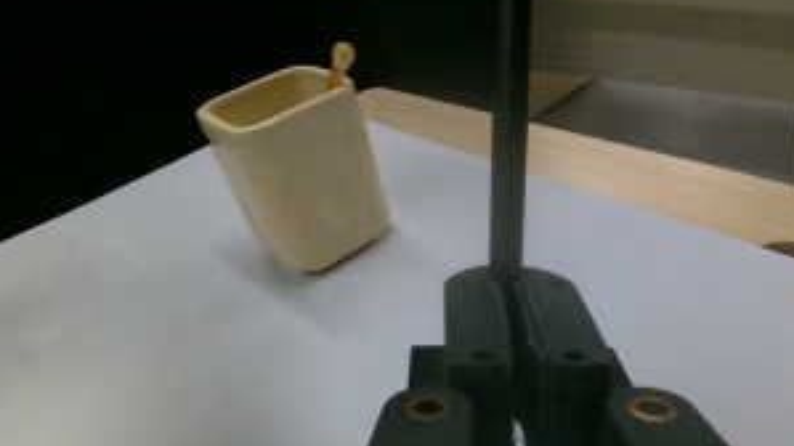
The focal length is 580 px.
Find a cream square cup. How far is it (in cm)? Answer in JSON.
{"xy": [296, 168], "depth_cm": 33.9}
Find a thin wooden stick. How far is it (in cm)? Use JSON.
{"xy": [341, 65], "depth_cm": 33.3}
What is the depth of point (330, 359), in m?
0.322
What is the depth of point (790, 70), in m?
1.231
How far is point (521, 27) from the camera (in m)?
0.088
